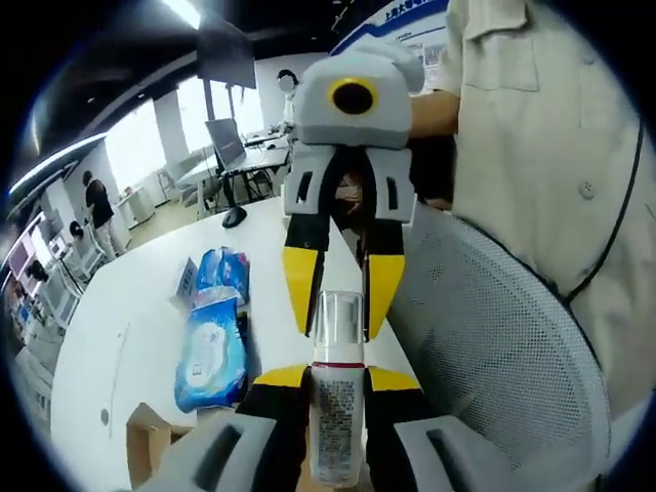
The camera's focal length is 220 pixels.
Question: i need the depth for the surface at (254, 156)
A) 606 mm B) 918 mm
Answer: B

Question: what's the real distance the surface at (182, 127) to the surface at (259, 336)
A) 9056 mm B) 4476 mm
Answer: B

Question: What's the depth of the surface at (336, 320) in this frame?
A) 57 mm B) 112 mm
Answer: B

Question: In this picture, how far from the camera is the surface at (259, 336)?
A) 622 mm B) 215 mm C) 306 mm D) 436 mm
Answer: C

